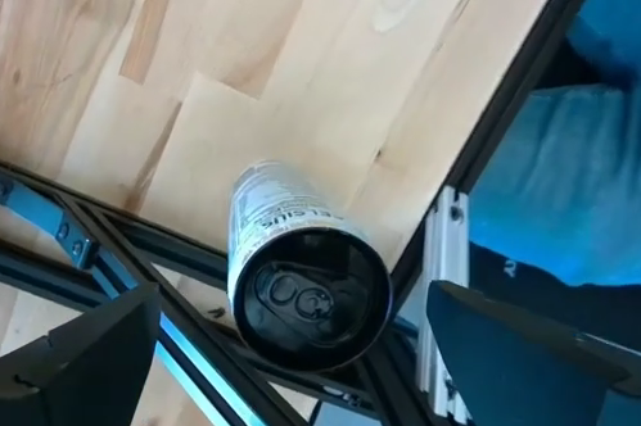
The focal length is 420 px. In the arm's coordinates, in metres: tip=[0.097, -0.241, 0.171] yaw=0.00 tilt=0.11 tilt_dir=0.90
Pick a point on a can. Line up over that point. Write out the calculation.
Can: pixel (310, 282)
Where the gripper would land: (284, 261)
Offset right in the picture ≈ 0.009 m
Offset up in the picture ≈ -0.007 m
Picture right, in the arm's axes = (cos(yaw), sin(yaw)) = (cos(0.00), sin(0.00)) = (1.000, 0.000)
Picture up, in the arm's axes = (-sin(yaw), cos(yaw)) = (0.000, 1.000)
Move = offset right × picture right + offset up × picture up = 0.009 × (1.000, 0.000) + (-0.007) × (0.000, 1.000) = (0.009, -0.007) m
Target = tip + move = (0.097, -0.241) + (0.009, -0.007) = (0.106, -0.248) m
Length of the move = √(0.009² + (-0.007)²) = 0.011 m
Already lined up (within 0.02 m)? 0.011 < 0.02, so yes
